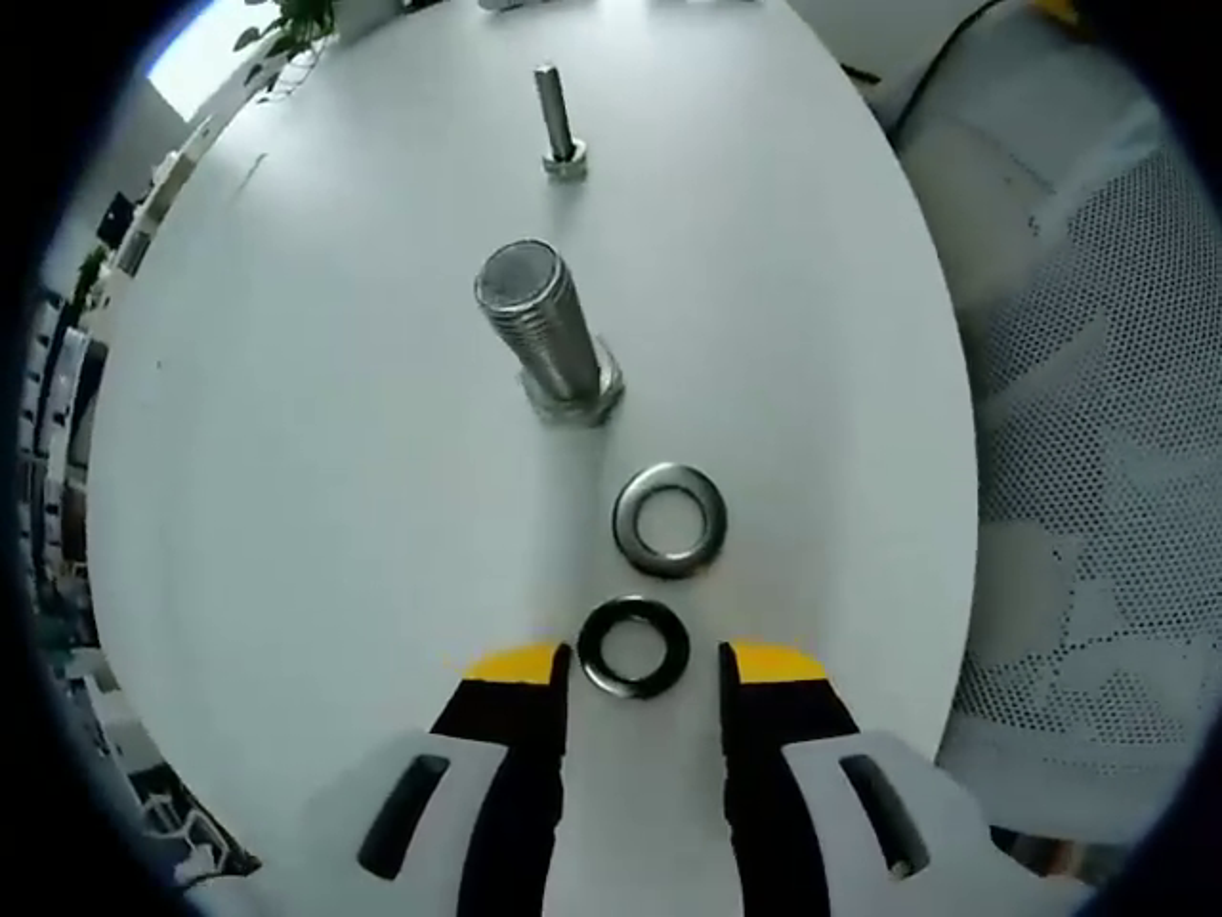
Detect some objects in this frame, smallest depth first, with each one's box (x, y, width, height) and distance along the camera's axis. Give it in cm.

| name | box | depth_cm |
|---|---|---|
| silver metal bolt | [474, 239, 148, 187] | 7.0 |
| black ring washer | [577, 596, 114, 103] | 12.5 |
| silver metal washer | [613, 462, 114, 117] | 13.4 |

